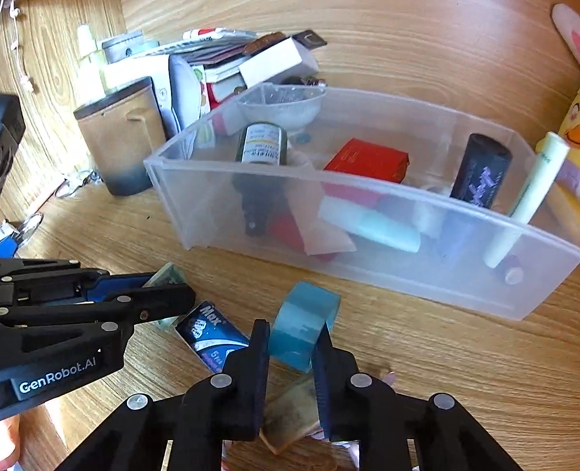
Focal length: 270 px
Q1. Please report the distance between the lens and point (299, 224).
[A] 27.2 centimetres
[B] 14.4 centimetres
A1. B

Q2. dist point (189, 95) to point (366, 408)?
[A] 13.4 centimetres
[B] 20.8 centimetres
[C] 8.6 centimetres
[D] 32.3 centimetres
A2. D

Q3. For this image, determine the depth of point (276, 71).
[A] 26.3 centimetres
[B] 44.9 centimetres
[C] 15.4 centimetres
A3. A

